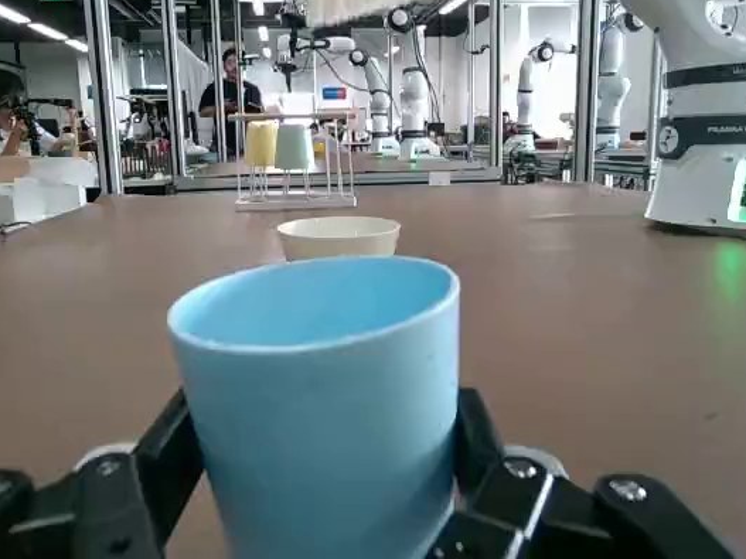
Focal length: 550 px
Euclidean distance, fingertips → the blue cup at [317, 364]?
Right now, the blue cup at [317, 364] is 61 millimeters from the gripper tips.
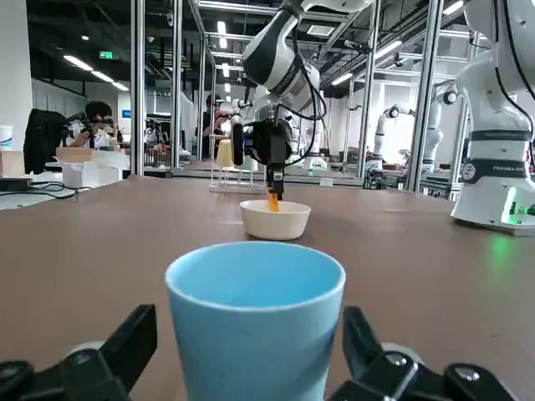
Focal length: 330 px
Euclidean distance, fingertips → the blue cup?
Right now, the blue cup is 50 millimeters from the gripper tips.
